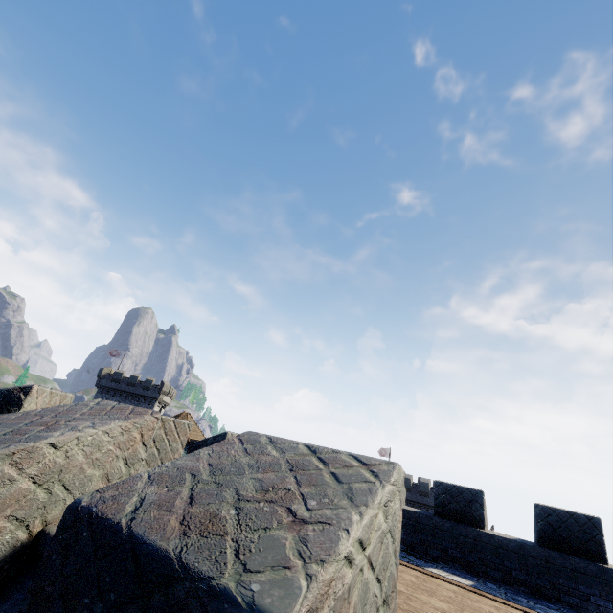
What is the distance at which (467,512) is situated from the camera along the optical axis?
899cm

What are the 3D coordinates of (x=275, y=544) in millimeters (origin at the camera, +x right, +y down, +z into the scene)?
(-123, 942, 1213)

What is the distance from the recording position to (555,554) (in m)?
7.62

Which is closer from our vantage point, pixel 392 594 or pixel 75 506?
pixel 75 506

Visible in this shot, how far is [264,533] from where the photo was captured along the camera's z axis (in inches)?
50.5

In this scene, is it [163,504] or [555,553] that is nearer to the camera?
[163,504]

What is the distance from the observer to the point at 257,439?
2434 millimetres

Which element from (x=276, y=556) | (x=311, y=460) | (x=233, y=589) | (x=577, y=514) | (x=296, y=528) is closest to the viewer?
(x=233, y=589)

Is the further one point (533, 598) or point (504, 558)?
point (504, 558)

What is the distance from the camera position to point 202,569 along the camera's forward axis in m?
1.09

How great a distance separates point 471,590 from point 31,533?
8.41 meters

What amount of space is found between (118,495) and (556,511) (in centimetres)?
1099

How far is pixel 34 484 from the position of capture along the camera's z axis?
7.77 ft

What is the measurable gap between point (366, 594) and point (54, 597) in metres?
1.33

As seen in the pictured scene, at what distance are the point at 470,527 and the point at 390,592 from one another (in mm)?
9454

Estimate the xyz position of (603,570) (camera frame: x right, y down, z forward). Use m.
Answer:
(6.93, 6.15, 7.14)

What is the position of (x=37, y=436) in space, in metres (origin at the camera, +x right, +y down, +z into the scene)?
(-2.20, 1.06, 2.51)

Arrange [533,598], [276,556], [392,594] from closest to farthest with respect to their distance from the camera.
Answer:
[276,556], [392,594], [533,598]

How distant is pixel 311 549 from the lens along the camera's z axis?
119 cm

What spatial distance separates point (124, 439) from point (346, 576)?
262cm

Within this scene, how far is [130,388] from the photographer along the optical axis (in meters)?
52.7

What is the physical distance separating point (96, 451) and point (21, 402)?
2380mm

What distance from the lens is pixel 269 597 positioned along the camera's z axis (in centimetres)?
97
